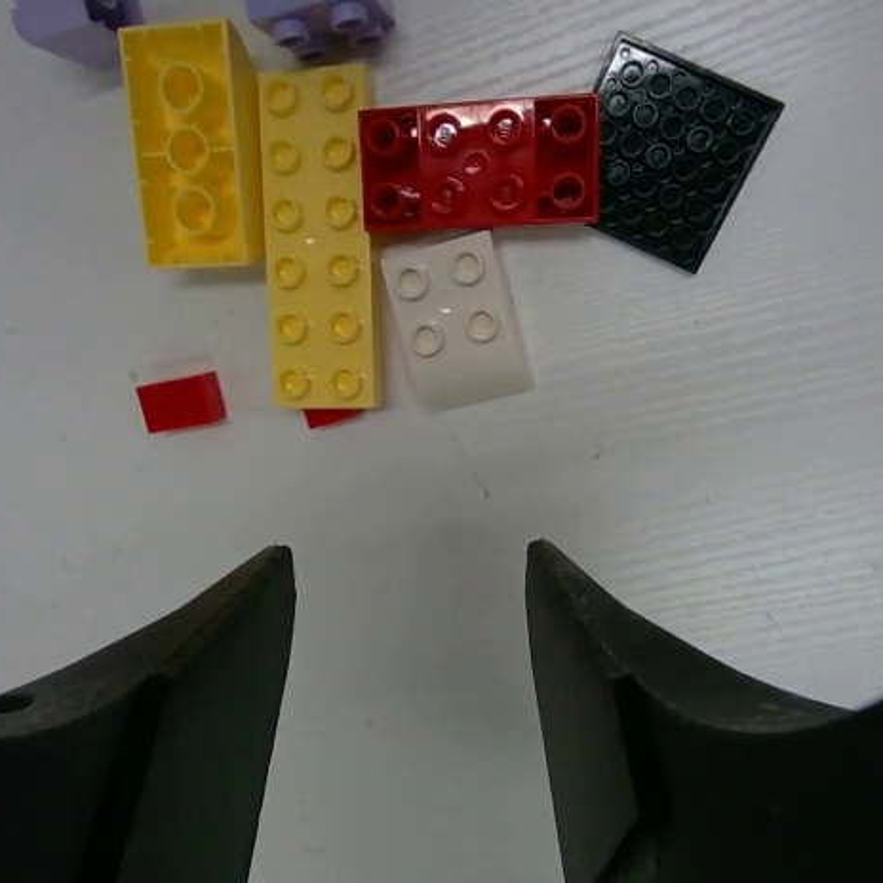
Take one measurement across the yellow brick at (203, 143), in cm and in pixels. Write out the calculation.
Real size ~ 3.4 cm
Opposite edges: (136, 151), (257, 137)
Apparent size = sqrt((257 - 136)**2 + (151 - 137)**2) = 122 px
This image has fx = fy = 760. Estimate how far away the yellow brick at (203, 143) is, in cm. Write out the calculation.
Depth = focal length * real size / apparent size = 760 * 3.4 / 122 = 21.2 cm
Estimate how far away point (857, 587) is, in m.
0.227
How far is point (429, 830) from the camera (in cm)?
28.0
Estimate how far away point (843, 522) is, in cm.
22.3
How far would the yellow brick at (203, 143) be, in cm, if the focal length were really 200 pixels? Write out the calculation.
Depth = focal length * real size / apparent size = 200 * 3.4 / 122 = 5.6 cm
